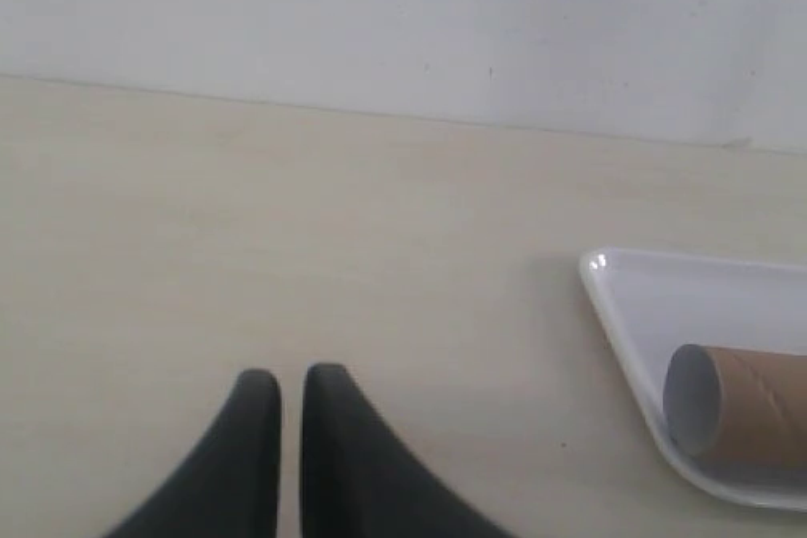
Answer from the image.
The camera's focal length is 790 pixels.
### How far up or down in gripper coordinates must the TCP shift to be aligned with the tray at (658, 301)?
down 12.2 centimeters

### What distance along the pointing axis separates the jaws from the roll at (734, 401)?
about 19.2 centimeters

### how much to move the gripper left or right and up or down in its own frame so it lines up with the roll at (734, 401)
right 18.6 centimeters, down 10.7 centimeters

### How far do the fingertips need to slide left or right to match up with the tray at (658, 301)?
right 21.6 centimeters

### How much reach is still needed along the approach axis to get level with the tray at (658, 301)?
about 33.0 centimeters

